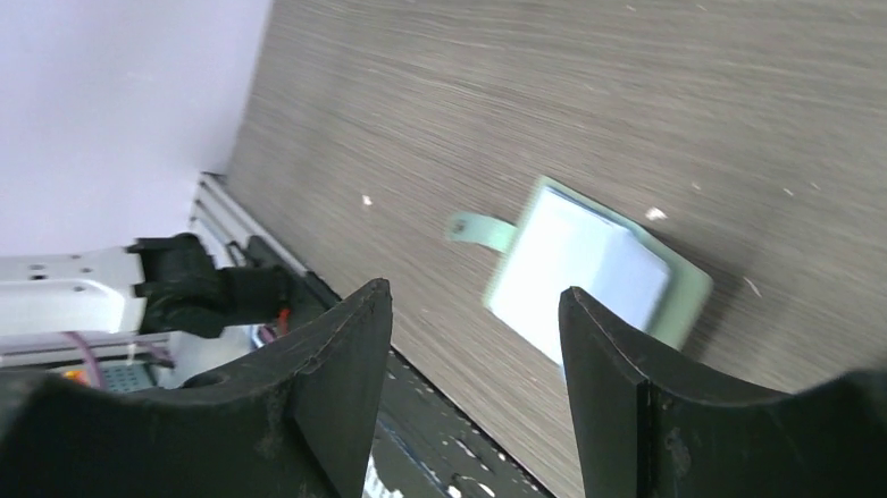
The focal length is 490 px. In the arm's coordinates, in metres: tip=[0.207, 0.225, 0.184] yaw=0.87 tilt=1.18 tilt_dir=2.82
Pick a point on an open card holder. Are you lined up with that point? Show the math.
Open card holder: at (591, 269)
Spot straight below the gripper: (637, 299)
Offset right in the image: about -0.049 m
Offset up in the image: about 0.019 m
Image right, in the arm's axes = (cos(yaw), sin(yaw)) = (cos(0.87), sin(0.87)) = (0.645, 0.764)
Image up, in the arm's axes = (-sin(yaw), cos(yaw)) = (-0.764, 0.645)
Move = offset right * image right + offset up * image up = -0.049 * (0.645, 0.764) + 0.019 * (-0.764, 0.645) = (-0.046, -0.025) m
Target = tip + move = (0.207, 0.225) + (-0.046, -0.025) = (0.161, 0.200) m
Distance to move = sqrt((-0.046)^2 + (-0.025)^2) = 0.052 m
Lined up (within 0.02 m)? 0.052 >= 0.02, so no
